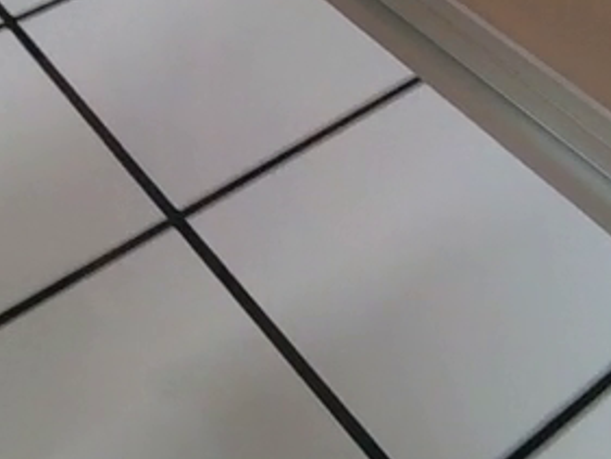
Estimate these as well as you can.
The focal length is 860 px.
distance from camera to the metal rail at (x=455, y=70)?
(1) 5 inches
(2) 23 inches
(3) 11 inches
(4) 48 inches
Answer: 3
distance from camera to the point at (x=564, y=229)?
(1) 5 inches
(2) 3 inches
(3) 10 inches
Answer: 3
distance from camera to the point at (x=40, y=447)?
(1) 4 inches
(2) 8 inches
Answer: 2
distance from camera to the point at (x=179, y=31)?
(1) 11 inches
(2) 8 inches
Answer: 1
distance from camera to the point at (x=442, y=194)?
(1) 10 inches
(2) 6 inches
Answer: 1
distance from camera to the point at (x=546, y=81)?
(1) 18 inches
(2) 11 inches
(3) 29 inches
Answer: 2
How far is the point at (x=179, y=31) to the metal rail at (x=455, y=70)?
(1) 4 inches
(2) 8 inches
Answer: 1
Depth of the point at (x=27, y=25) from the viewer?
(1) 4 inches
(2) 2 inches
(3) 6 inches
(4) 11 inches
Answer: 4
